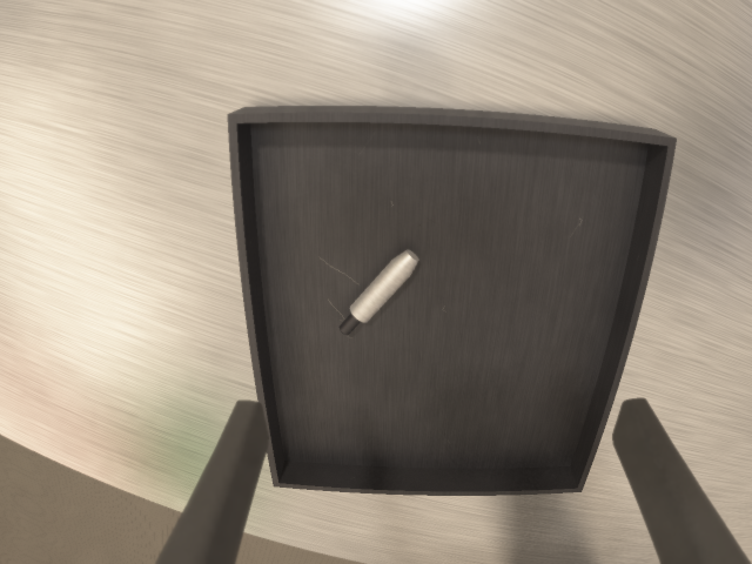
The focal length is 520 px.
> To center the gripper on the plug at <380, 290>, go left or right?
Left
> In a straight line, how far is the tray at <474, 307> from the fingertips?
Roughly 9.7 centimeters
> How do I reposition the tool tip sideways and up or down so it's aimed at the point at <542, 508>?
7.1 centimeters to the right, 15.7 centimeters down
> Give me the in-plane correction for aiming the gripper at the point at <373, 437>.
2.6 centimeters to the left, 9.3 centimeters down
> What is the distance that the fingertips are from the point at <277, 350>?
Roughly 12.3 centimeters
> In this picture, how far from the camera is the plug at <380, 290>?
Roughly 20.2 centimeters
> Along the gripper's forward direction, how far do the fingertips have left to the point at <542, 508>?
Roughly 9.5 centimeters
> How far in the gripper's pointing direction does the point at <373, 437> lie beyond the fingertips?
Roughly 9.3 centimeters
